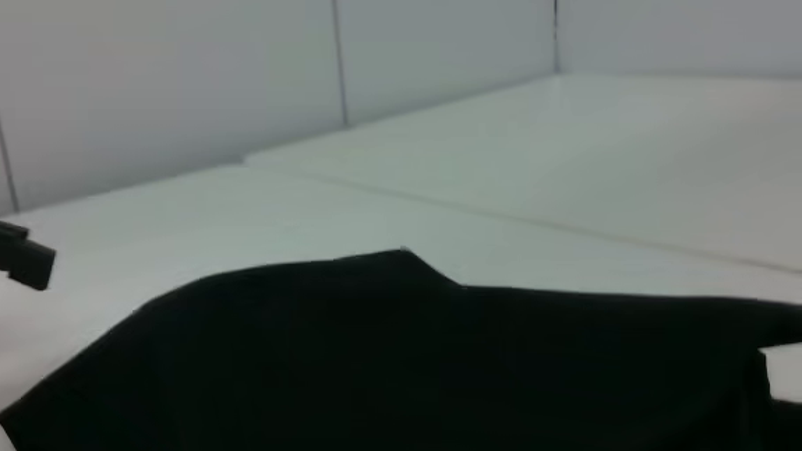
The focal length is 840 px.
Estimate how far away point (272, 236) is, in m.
0.635
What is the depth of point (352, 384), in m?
0.372
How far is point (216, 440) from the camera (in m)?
0.343
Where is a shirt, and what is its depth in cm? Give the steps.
Location: (412, 394)
Opposite edges: (29, 391), (769, 391)
Apparent span = 769 - 29 = 740 px
Actual span ≈ 32.2 cm
Distance from the camera = focal length · actual span / apparent span = 840 · 32.2 / 740 = 36.6 cm
